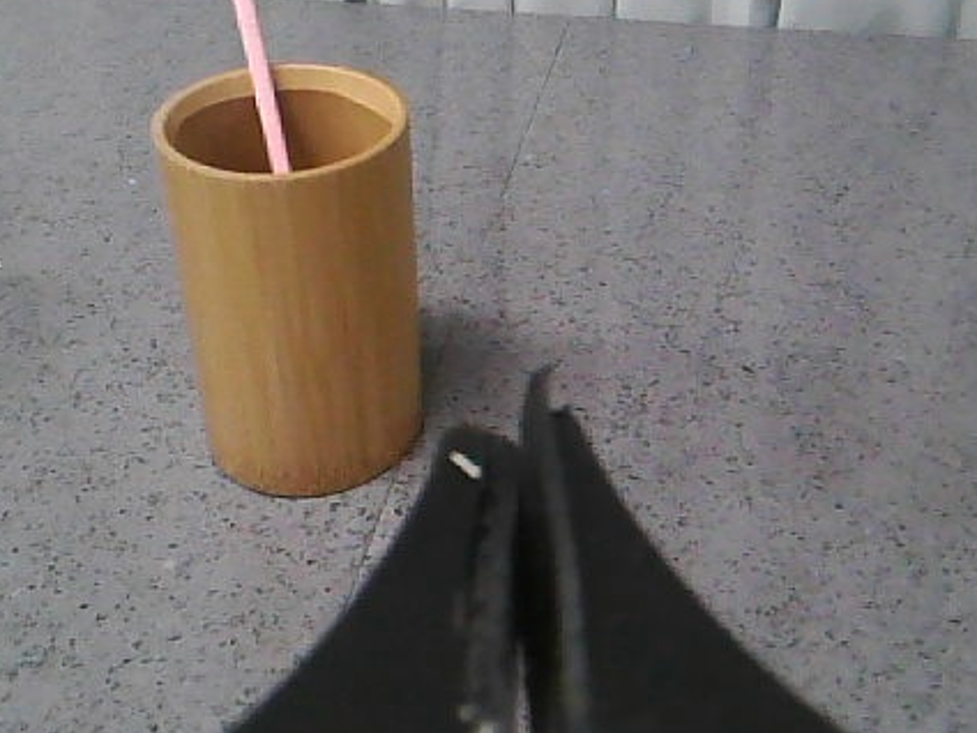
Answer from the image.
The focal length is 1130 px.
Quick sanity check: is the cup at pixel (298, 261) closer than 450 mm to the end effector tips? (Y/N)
Y

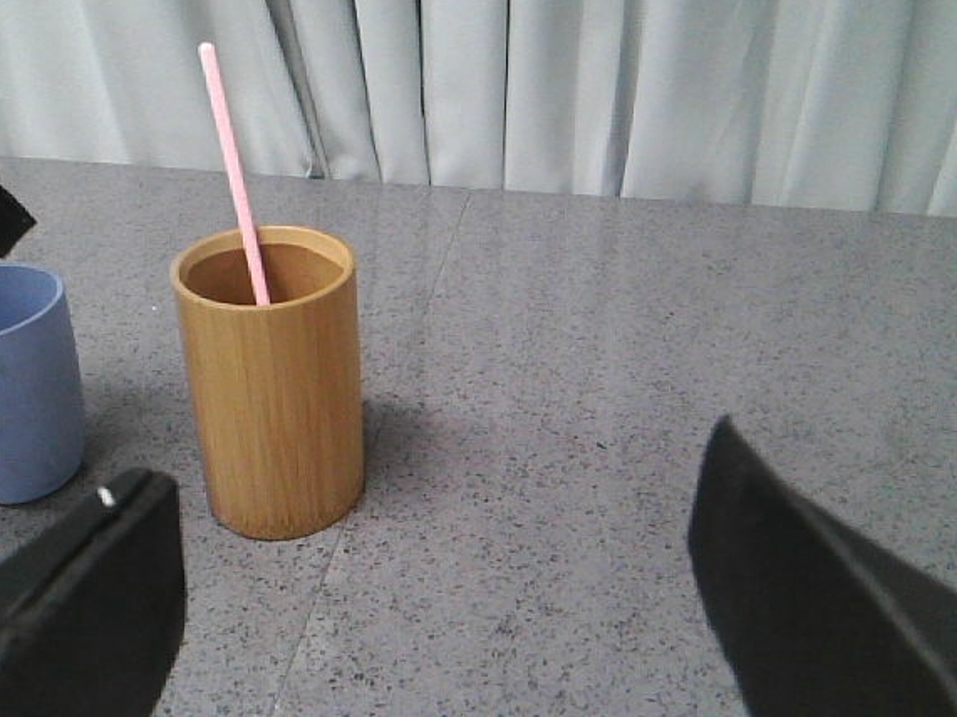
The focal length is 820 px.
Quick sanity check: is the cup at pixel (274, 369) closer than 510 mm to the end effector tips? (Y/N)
Y

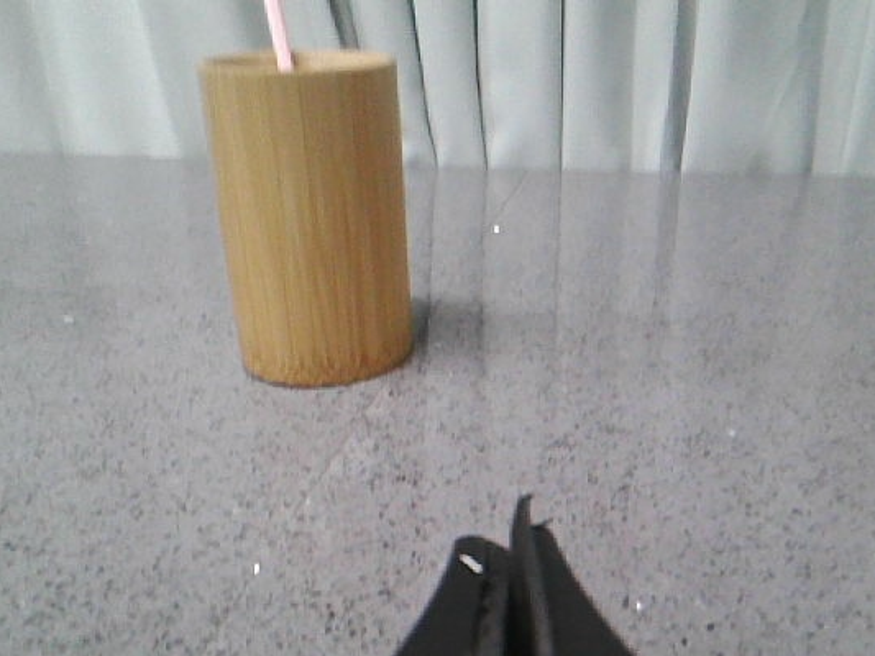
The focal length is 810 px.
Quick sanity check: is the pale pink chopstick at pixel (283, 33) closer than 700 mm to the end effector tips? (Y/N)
Y

